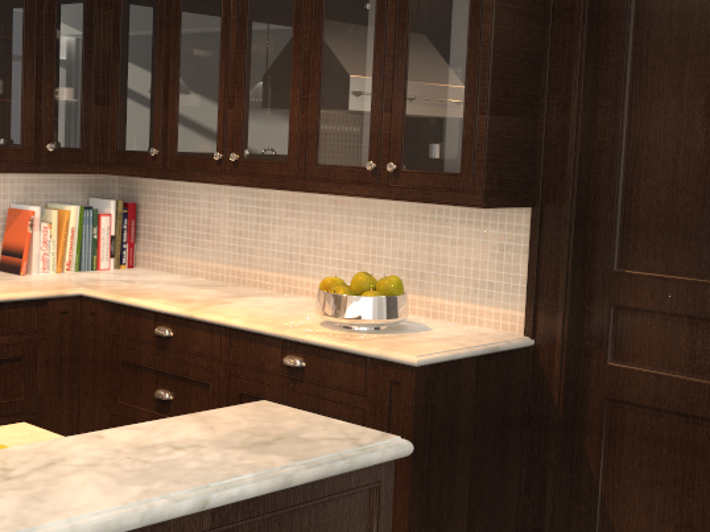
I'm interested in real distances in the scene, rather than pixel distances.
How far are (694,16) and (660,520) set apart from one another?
1574 mm

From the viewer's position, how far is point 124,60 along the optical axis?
189 inches

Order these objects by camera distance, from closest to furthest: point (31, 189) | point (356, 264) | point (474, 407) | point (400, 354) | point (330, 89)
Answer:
point (400, 354) → point (474, 407) → point (330, 89) → point (356, 264) → point (31, 189)

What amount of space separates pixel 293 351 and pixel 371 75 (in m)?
0.96

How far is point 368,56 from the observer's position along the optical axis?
3915 millimetres

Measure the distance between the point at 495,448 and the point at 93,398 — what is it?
5.42 feet

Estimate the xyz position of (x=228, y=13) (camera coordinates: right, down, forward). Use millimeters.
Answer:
(-475, -949, 4361)

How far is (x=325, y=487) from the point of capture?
1.66 m

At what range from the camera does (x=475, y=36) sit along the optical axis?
361 cm

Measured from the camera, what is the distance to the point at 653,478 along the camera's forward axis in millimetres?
3729

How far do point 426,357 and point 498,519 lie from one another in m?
0.74

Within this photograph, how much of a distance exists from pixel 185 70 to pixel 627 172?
1.80 m

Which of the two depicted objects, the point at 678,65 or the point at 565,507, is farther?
the point at 565,507

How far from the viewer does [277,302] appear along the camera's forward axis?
4383 millimetres

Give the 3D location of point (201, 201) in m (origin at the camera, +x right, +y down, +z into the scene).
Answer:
(-0.66, -0.28, 4.97)

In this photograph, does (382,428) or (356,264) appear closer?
(382,428)

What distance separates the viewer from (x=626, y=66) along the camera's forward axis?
3.70 m

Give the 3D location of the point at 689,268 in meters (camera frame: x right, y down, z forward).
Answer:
(1.03, 0.01, 3.61)

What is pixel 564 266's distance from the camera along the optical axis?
3790 millimetres

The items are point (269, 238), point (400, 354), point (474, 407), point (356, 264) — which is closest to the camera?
point (400, 354)

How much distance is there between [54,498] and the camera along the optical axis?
1.39 m

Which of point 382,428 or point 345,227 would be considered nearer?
point 382,428

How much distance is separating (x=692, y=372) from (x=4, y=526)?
2736 mm
